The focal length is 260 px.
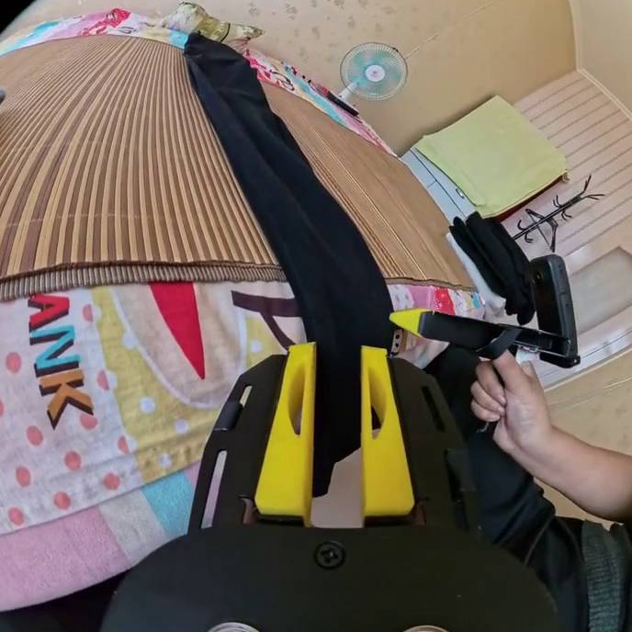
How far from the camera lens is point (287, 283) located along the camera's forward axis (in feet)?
0.818

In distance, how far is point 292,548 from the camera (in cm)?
4.1

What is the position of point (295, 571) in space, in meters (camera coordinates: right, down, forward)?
(-0.006, 0.051, 0.037)

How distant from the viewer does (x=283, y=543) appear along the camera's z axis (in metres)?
0.043

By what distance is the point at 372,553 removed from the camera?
3.9 centimetres

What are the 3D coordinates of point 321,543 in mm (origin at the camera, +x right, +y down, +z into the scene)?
(0, 48, 42)

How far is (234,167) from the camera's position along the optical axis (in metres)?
0.311

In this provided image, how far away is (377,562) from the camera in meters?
0.037

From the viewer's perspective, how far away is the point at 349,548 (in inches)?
1.60

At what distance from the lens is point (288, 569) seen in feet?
0.122

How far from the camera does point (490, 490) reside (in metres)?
0.333

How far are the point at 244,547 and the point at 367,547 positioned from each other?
0.027 m

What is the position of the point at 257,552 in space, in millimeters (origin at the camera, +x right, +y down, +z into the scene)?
(-14, 50, 41)
